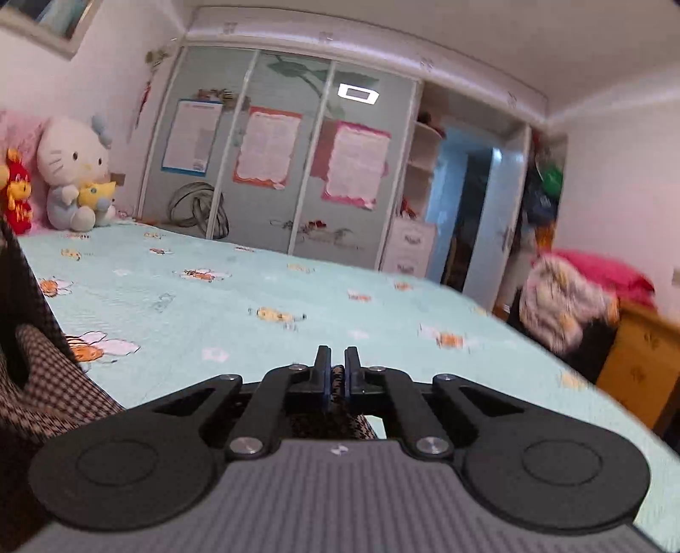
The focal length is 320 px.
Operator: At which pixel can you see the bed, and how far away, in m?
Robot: (255, 289), 0.9 m
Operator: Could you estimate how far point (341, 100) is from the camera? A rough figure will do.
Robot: Roughly 2.2 m
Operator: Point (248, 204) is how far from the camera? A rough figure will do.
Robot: Roughly 2.3 m
